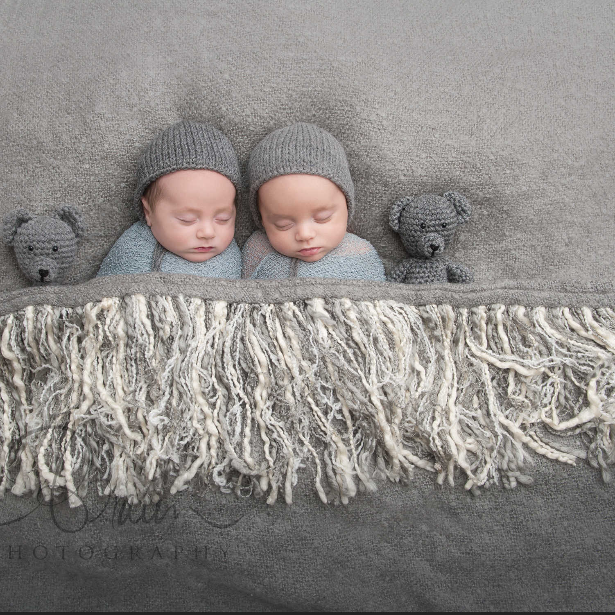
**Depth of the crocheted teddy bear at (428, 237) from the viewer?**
Somewhere near 84.5 cm.

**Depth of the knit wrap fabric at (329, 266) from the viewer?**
Somewhere near 85.9 cm.

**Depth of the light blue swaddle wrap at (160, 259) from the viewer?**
Somewhere near 86.3 cm.

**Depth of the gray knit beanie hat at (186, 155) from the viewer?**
Somewhere near 82.6 cm.

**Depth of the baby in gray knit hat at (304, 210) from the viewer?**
Somewhere near 83.1 cm.

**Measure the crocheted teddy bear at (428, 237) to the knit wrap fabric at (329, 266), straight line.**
About 10.2 cm, straight-line.

